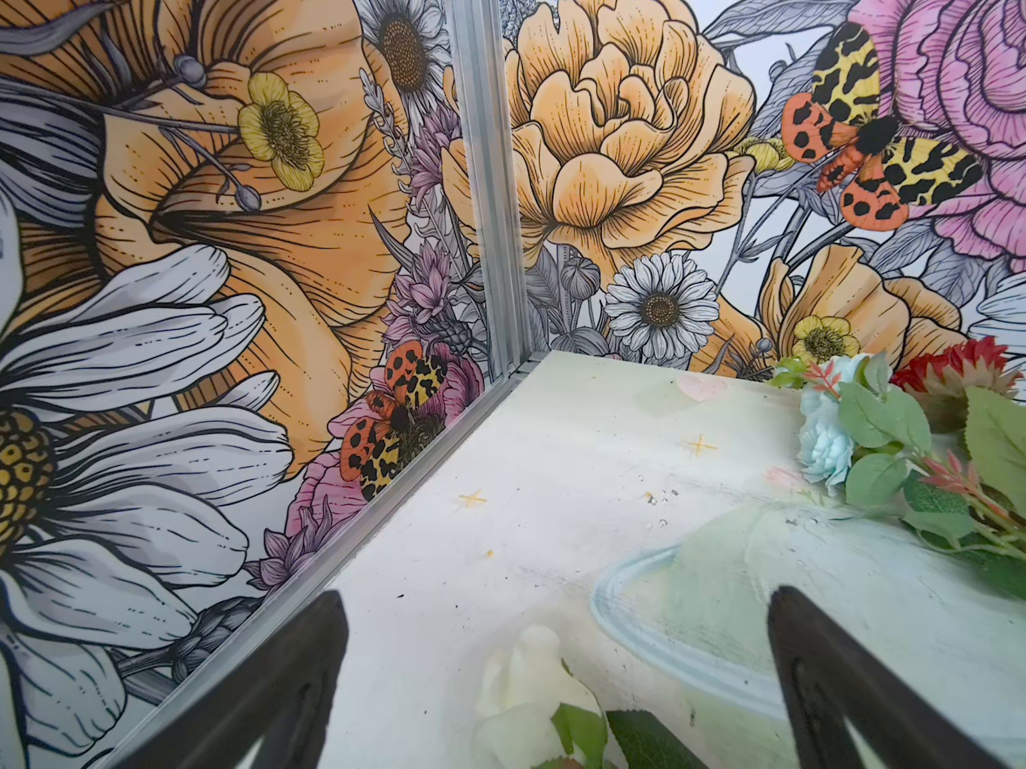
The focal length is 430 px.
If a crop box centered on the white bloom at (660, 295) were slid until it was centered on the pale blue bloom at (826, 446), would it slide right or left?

right

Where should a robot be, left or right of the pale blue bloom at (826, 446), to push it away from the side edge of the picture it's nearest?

right

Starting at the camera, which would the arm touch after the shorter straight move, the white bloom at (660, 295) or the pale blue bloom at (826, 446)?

the pale blue bloom

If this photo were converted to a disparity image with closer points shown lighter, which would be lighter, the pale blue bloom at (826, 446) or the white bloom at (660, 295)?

the pale blue bloom

